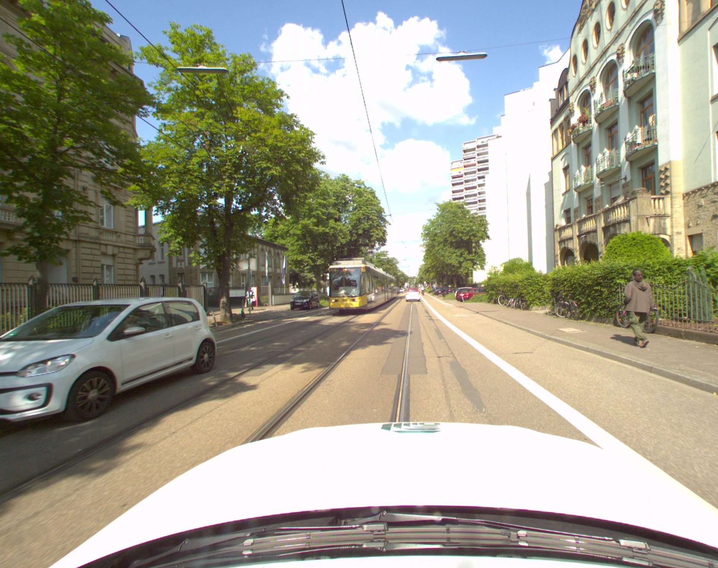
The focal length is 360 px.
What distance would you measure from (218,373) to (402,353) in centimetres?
388

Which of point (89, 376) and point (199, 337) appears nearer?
point (89, 376)

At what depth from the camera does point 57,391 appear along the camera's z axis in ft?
15.1

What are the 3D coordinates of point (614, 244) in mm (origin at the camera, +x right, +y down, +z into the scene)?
(9428, -1430, 12167)

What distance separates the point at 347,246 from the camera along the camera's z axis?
47159 mm

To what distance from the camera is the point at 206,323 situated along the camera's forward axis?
752 centimetres

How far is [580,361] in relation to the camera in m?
6.61

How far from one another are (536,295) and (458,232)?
2553 centimetres

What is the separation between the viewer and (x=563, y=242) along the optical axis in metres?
23.0

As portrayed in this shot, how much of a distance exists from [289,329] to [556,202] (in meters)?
25.4

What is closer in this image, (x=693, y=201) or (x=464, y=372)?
(x=464, y=372)

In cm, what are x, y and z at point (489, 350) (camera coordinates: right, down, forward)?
(314, 155, 829)

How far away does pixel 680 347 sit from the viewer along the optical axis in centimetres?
674

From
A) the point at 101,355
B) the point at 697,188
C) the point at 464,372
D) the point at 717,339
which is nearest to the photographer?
the point at 101,355

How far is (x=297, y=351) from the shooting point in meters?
9.43

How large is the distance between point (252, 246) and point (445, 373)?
19.9 m

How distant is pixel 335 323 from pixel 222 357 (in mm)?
8279

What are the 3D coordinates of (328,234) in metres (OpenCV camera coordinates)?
(-2.81, -4.87, 37.03)

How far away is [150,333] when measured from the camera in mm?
5940

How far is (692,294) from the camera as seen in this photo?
8.84m

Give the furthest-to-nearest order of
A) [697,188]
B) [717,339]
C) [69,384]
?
[697,188]
[717,339]
[69,384]

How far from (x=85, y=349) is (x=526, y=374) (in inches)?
251

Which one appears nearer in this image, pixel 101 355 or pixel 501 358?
pixel 101 355
